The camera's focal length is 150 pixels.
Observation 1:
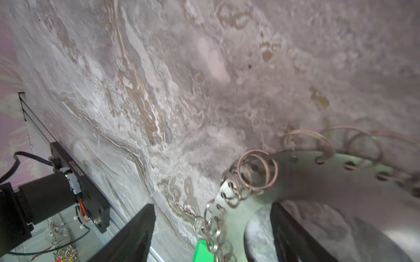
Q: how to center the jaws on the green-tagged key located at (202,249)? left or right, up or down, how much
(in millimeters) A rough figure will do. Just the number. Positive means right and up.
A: (-6, -54)
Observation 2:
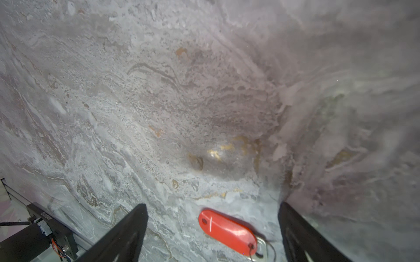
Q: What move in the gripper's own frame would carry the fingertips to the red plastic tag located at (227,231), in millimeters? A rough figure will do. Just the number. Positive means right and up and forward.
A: (+14, -34, +7)
